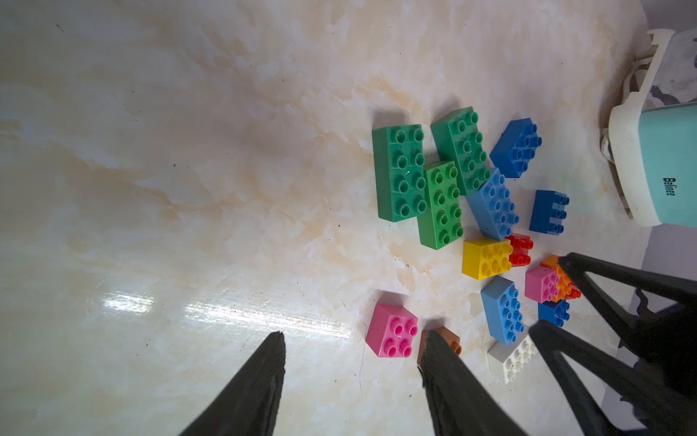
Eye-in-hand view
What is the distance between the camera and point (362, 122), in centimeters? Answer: Maybe 17.2 centimeters.
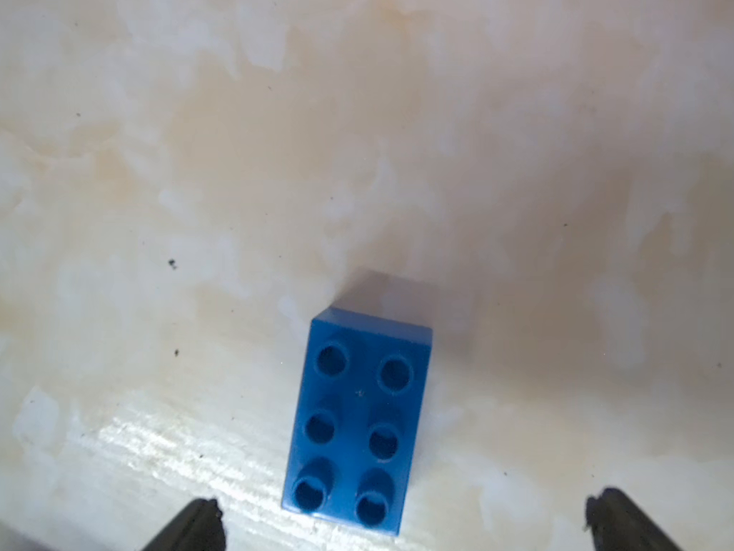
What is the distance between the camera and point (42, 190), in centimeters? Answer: Maybe 16.3 centimeters.
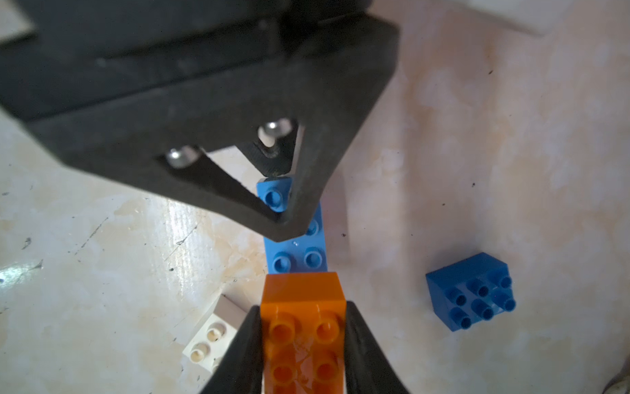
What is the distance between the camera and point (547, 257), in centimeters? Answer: Maybe 19.5 centimeters.
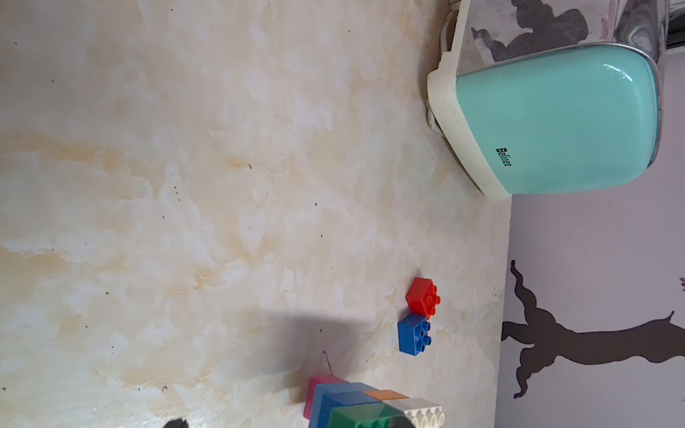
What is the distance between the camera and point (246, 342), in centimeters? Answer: Maybe 23.5 centimeters.
